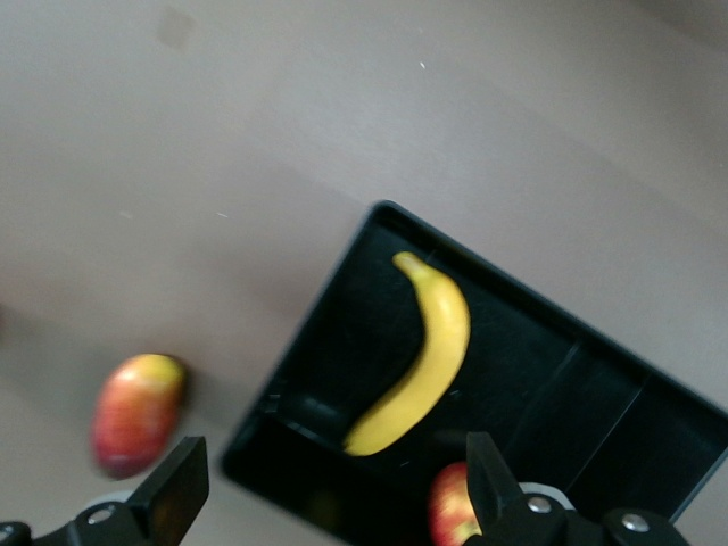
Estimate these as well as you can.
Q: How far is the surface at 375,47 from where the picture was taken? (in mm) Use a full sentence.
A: The surface at 375,47 lies at roughly 379 mm from the camera.
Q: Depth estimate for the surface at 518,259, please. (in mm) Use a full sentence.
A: The range from the camera to the surface at 518,259 is 407 mm.
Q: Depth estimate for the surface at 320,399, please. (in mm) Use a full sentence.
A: Along the camera's viewing axis, the surface at 320,399 is 431 mm out.
